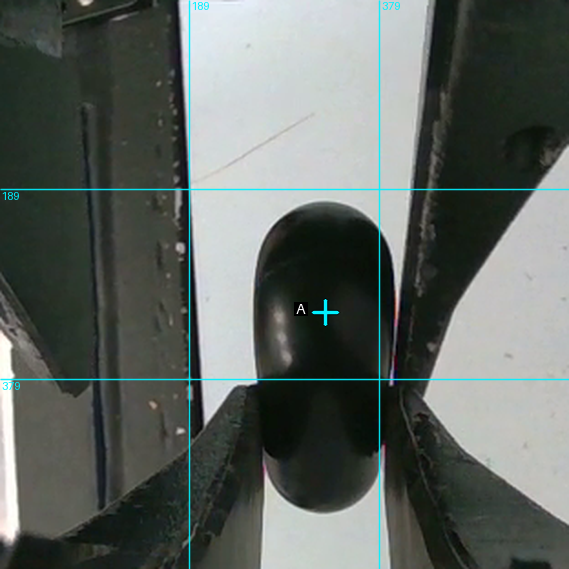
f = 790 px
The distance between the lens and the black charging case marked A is 0.126 m.
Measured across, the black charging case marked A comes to 0.023 m.
